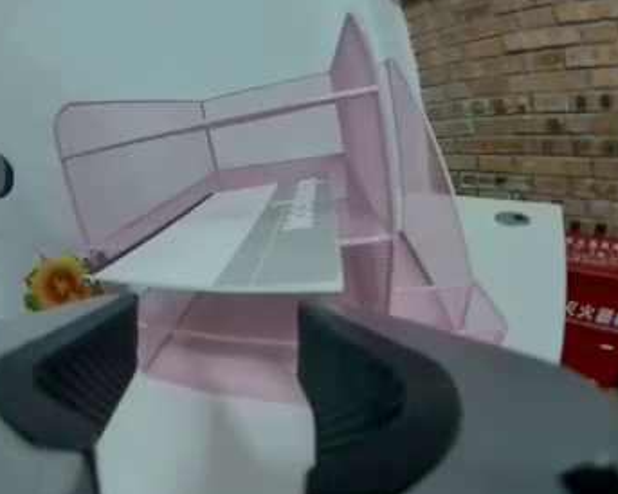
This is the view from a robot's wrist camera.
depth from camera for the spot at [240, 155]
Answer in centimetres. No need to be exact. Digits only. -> 42
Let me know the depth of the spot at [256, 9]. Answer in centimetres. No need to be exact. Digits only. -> 51
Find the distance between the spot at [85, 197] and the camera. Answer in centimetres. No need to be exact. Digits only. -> 17
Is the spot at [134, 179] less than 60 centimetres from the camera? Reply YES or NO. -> YES
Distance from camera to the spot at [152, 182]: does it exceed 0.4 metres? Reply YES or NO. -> NO
